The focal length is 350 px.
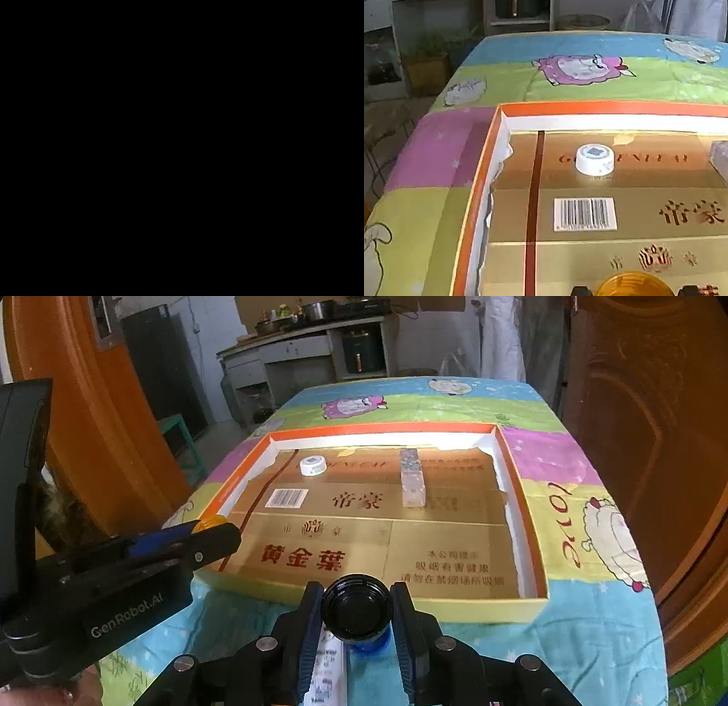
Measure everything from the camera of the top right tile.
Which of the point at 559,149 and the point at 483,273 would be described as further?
the point at 559,149

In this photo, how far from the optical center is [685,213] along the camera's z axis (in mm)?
227

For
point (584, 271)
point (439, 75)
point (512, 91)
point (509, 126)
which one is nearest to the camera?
point (584, 271)

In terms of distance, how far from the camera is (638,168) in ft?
0.898

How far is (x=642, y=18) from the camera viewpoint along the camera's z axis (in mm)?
1252

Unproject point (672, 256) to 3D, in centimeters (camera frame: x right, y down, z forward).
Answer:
(7.9, 6.8, 20.1)

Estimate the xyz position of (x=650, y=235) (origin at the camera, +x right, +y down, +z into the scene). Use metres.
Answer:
(0.067, 0.057, 0.215)

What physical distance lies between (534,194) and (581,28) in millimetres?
1673

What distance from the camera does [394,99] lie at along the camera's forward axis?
1912 mm

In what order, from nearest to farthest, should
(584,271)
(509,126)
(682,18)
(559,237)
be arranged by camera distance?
(584,271)
(559,237)
(509,126)
(682,18)

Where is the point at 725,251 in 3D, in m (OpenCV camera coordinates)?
(0.117, 0.067, 0.200)

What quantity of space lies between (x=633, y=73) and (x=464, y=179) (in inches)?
10.42

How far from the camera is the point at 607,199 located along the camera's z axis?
0.243 metres

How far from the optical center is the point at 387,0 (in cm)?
154.1

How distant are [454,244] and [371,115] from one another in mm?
1167

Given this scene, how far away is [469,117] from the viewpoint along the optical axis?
1.191ft

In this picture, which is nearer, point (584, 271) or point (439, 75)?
point (584, 271)

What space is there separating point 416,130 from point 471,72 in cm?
14.7

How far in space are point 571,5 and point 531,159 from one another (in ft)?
6.102

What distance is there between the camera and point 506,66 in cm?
47.7

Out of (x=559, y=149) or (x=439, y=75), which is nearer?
(x=559, y=149)

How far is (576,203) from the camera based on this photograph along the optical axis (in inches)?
9.49

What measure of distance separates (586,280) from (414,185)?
0.168 meters
